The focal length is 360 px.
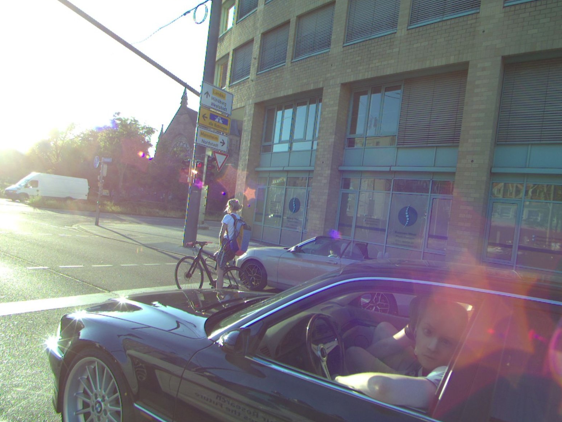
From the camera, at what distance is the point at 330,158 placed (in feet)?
47.5

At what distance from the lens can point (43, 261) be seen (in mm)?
7588

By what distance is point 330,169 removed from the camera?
14414 mm

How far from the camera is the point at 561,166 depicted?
34.3 ft

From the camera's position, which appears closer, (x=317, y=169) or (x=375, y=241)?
(x=375, y=241)

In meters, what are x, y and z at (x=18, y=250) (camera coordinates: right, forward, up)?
(-6.34, 8.47, -0.91)

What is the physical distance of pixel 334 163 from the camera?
572 inches

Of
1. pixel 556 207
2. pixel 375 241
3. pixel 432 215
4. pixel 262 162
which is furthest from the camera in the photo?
pixel 262 162

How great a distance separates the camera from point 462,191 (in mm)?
11183

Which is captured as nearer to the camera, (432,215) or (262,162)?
(432,215)

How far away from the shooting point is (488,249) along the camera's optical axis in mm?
11330

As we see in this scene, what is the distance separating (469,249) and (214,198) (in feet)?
225

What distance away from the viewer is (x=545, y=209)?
34.8 ft

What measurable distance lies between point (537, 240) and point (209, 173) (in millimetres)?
17943

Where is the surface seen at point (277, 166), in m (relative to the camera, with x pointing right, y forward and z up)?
(-0.19, 17.78, 2.11)

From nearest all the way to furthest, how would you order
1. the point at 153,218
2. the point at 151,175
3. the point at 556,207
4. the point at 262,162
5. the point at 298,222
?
the point at 556,207, the point at 298,222, the point at 262,162, the point at 153,218, the point at 151,175

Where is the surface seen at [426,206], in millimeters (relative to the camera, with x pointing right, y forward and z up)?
(5108, 12608, 148)

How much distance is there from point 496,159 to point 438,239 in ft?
9.79

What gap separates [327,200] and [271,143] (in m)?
5.37

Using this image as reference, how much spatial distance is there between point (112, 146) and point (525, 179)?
48.5 metres

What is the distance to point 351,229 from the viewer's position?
14.5 metres

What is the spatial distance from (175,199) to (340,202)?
228 feet

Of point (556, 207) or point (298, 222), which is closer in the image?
point (556, 207)
